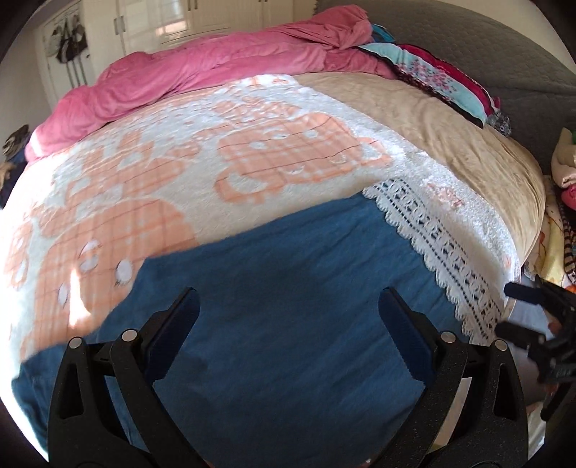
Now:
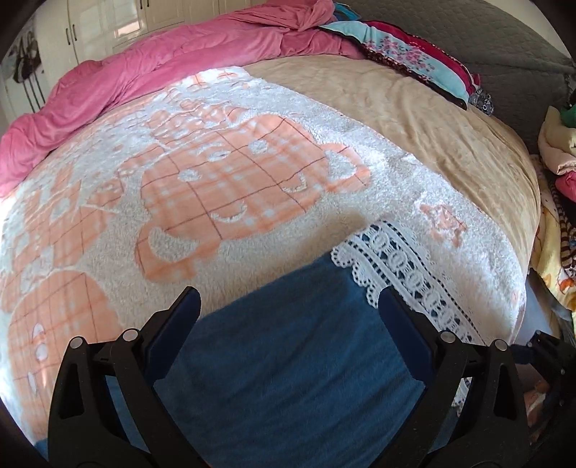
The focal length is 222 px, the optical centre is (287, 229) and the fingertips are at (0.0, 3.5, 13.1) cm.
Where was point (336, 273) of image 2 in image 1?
[365, 201]
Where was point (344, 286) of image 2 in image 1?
[370, 207]
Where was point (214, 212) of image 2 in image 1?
[280, 168]
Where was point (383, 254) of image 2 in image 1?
[397, 196]
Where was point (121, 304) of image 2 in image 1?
[197, 218]
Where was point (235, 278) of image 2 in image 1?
[296, 203]
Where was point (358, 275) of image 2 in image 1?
[379, 204]
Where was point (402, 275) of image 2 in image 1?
[409, 209]
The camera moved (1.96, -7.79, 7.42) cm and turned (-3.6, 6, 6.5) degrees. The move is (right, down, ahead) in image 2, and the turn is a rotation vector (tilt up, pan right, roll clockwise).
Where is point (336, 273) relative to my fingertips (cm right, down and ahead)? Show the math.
In image 1: (365, 201)
Lens distortion: small
Corrected for the turn = (365, 201) rotated by (3.6, -6, -6.5) degrees = (336, 181)
Shift in y = 181 - 273 = -92 px
Pixels from centre = 181 - 229 = -48 px
Depth = (focal length * move down - pixels from centre * move ahead) / shift = (222 * (-7.79) - (-48) * 7.42) / (-92) = (-1729.38 - (-356.16)) / (-92) = -1373.22 / (-92) = 14.9 cm
Right of the camera: about 3.4 cm
Down from the camera: about 3.1 cm
Offset = (right, down, depth) - fingertips = (3.4, 3.1, 14.9) - (0.0, 3.5, 13.1) = (3.4, -0.4, 1.8) cm
Is that point where the fingertips would close? no
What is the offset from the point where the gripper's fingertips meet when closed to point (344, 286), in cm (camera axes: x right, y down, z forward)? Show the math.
In image 1: (370, 207)
Lens distortion: small
Corrected for the turn = (370, 207) rotated by (3.6, -6, -6.5) degrees = (341, 186)
Shift in y = 186 - 286 = -100 px
Pixels from centre = 186 - 229 = -43 px
Depth = (focal length * move down - pixels from centre * move ahead) / shift = (222 * (-7.79) - (-43) * 7.42) / (-100) = (-1729.38 - (-319.06)) / (-100) = -1410.32 / (-100) = 14.1 cm
Right of the camera: about 3.8 cm
Down from the camera: about 3.8 cm
Offset = (right, down, depth) - fingertips = (3.8, 3.8, 14.1) - (0.0, 3.5, 13.1) = (3.8, 0.3, 1.0) cm
Is that point where the fingertips would close? maybe
